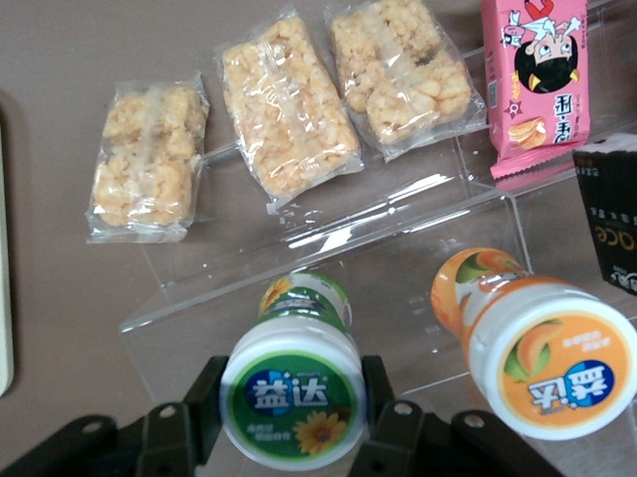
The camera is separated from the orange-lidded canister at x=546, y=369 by 5.1 inches.
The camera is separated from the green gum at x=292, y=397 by 5.2 inches.
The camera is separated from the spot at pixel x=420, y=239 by 11.3 inches.
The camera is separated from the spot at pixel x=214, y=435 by 5.0 inches.
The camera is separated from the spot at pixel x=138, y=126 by 9.9 inches.
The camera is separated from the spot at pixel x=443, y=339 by 11.9 inches.
